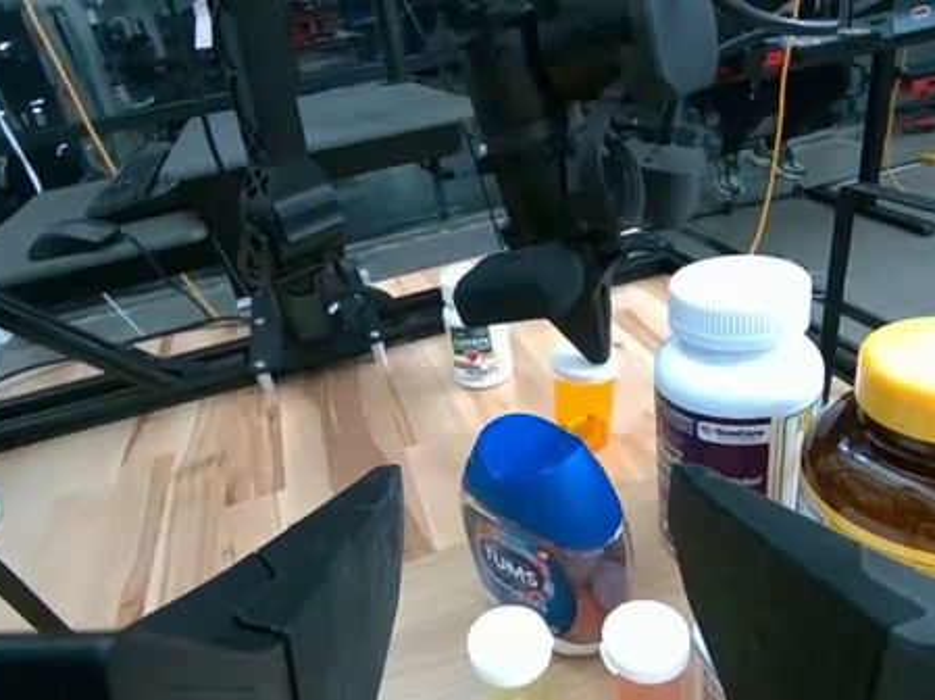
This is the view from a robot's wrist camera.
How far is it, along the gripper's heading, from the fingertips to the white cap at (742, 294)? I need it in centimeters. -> 13.9 cm from the fingertips.
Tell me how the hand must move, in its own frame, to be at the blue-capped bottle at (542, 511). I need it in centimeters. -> Move 0.9 cm right, 6.8 cm down and 10.4 cm forward.
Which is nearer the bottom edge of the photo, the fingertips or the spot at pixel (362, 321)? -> The fingertips are closer to the bottom edge than the spot at pixel (362, 321).
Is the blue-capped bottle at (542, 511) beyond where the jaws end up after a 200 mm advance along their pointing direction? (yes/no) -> No
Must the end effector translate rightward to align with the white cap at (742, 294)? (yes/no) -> Yes
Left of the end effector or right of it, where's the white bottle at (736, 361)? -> Right, as far as I can tell.
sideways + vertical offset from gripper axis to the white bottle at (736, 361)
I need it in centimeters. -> The alignment correction needed for the white bottle at (736, 361) in the gripper frame is 8.0 cm right and 2.4 cm down.
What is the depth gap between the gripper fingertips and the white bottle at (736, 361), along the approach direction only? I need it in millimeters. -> Roughly 134 mm.
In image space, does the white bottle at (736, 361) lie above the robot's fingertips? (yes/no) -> Yes.
